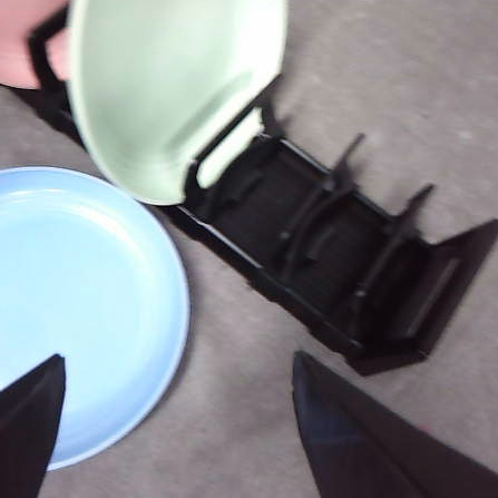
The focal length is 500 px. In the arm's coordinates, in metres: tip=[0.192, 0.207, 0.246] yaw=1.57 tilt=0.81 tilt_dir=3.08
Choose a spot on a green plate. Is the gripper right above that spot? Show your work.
Green plate: at (169, 77)
Spot straight below the gripper: (150, 441)
Gap right in the image ≈ 0.003 m
Gap up in the image ≈ 0.234 m
Image right, in the arm's axes = (cos(yaw), sin(yaw)) = (cos(1.57), sin(1.57)) = (0.001, 1.000)
Image up, in the arm's axes = (-sin(yaw), cos(yaw)) = (-1.000, 0.001)
Move = gap right * image right + gap up * image up = 0.003 * (0.001, 1.000) + 0.234 * (-1.000, 0.001) = (-0.234, 0.003) m
New position = tip + move = (0.192, 0.207) + (-0.234, 0.003) = (-0.042, 0.210) m
Length of the move = sqrt((-0.234)^2 + 0.003^2) = 0.234 m
Lined up (within 0.02 m)? 0.234 >= 0.02, so no
